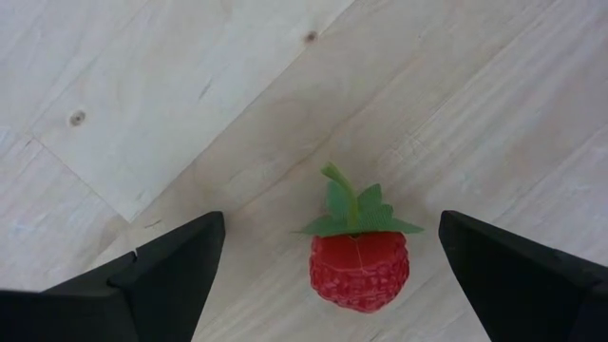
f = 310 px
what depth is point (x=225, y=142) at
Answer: About 0.108 m
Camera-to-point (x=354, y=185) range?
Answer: About 0.111 m
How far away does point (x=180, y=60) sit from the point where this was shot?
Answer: About 0.104 m
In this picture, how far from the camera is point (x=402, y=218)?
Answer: About 0.113 m
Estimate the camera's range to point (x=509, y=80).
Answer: About 0.108 m
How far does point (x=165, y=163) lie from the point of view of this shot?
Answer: About 0.108 m
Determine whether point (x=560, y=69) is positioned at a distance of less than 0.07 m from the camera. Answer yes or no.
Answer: No
